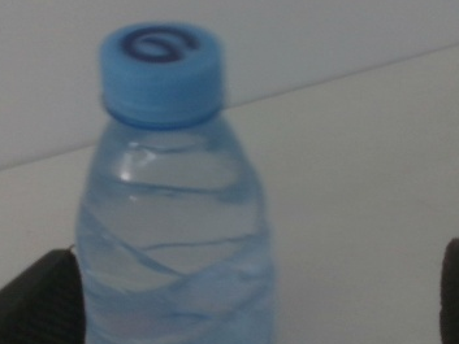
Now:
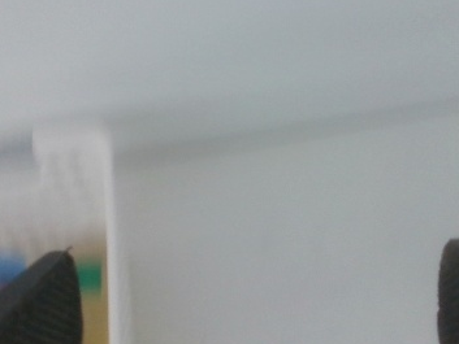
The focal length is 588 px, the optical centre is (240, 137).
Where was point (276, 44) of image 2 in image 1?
out of view
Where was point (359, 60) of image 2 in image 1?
out of view
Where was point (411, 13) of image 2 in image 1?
out of view
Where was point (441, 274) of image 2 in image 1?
on the gripper
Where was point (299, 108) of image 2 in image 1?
out of view
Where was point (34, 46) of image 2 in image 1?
out of view
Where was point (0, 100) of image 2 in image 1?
out of view
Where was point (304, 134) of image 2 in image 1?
out of view
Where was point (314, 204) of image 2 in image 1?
out of view
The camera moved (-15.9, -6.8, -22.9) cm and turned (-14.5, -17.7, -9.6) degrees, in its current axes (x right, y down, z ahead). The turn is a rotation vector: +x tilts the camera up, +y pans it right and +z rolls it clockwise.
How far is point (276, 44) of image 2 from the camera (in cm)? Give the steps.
Same point in image 1: out of view, so can't triangulate
Depth by eye ≈ 52.2 cm
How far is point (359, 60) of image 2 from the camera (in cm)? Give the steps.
Same point in image 1: out of view, so can't triangulate
Depth by eye ≈ 56.0 cm
